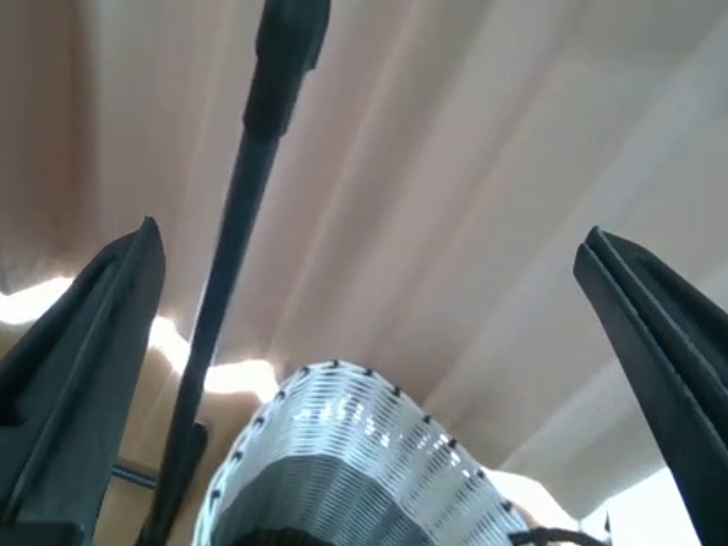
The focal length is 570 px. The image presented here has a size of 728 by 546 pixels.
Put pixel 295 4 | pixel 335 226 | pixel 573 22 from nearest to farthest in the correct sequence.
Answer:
pixel 295 4
pixel 573 22
pixel 335 226

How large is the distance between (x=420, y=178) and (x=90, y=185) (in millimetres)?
401

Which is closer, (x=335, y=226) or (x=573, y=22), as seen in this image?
(x=573, y=22)

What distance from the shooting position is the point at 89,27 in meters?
0.533

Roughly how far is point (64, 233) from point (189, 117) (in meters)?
0.295

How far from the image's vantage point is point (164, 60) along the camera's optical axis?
0.550 m

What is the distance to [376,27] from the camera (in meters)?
0.509

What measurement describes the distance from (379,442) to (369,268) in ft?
0.831

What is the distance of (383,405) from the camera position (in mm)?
512

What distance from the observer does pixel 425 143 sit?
59.2cm

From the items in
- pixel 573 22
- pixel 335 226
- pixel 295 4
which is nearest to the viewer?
pixel 295 4

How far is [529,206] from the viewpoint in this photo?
638 mm

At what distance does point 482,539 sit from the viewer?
509 mm

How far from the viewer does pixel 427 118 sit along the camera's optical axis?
573 millimetres

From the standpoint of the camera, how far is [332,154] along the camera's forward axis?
607mm

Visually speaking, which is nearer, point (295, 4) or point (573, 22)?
point (295, 4)

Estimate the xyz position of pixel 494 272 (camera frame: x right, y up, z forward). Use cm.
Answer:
(16.1, 0.1, 71.1)

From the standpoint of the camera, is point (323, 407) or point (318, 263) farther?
point (318, 263)

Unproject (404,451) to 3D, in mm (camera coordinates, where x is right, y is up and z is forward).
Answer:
(37, -164, 524)

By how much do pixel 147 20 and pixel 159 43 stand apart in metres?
0.023

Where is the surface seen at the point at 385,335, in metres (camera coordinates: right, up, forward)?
(0.031, -0.090, 0.821)

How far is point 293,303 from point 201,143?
0.265m

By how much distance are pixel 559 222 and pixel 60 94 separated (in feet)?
1.858
